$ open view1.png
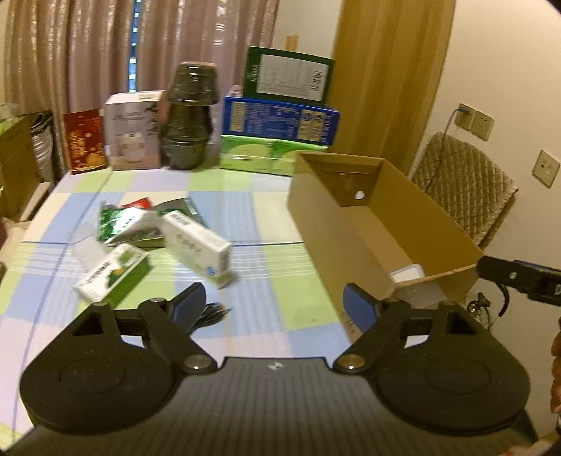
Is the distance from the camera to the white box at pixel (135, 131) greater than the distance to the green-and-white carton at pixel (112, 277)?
Yes.
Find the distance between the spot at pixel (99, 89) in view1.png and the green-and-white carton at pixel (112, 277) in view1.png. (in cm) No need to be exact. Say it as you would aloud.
One hundred forty-six centimetres.
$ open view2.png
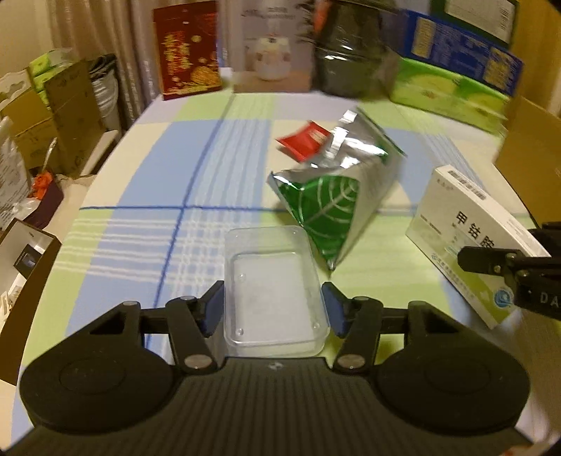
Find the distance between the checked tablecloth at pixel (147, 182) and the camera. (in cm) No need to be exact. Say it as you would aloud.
Twenty-five centimetres.
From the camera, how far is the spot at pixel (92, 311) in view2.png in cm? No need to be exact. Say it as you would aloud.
Fifteen centimetres.
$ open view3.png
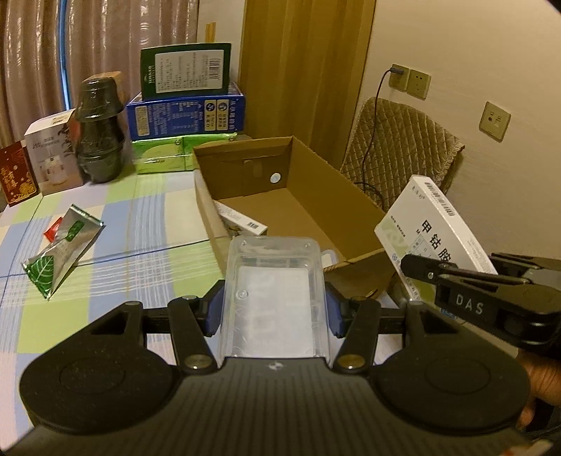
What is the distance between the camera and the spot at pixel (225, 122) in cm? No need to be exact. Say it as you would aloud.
Fifty-seven centimetres.
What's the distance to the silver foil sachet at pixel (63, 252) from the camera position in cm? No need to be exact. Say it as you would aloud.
Thirty-four centimetres.
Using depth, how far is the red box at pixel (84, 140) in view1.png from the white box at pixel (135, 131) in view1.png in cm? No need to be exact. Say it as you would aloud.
Fourteen centimetres.
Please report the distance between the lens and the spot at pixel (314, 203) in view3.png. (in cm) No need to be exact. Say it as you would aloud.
Fifty-one centimetres.
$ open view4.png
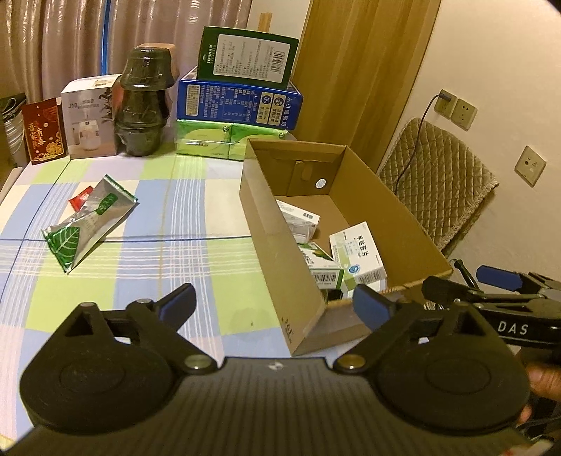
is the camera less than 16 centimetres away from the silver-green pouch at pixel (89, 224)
No.
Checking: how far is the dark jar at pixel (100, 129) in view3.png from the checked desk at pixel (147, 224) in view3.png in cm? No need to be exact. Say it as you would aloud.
Twenty-six centimetres.
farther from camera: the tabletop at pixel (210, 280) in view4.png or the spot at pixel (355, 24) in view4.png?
The spot at pixel (355, 24) in view4.png.
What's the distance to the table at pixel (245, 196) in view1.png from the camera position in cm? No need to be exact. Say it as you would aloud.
Fifty-seven centimetres.
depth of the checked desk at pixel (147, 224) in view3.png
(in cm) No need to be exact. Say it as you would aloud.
Forty-six centimetres.
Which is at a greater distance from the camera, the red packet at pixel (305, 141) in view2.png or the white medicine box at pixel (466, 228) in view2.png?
The red packet.
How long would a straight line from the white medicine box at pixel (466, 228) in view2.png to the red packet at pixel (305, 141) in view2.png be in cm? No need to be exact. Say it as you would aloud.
Eighteen centimetres.
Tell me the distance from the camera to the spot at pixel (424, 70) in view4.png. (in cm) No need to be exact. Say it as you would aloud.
Seventy-five centimetres.
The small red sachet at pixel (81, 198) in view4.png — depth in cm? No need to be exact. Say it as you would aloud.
Thirty-nine centimetres.
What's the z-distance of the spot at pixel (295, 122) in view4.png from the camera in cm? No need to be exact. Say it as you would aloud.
Fifty-seven centimetres.
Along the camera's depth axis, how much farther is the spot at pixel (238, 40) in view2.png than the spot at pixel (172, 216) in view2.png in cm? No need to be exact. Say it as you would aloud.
Eleven centimetres.
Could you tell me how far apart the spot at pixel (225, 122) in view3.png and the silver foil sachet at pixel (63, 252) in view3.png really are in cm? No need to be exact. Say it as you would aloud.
Forty-four centimetres.
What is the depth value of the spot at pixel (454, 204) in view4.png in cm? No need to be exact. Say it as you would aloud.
Sixty-seven centimetres.
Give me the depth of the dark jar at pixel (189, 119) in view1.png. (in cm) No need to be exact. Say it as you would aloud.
Fifty-four centimetres.
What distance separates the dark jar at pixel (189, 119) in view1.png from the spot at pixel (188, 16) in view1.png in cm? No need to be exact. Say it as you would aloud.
One hundred eight centimetres.
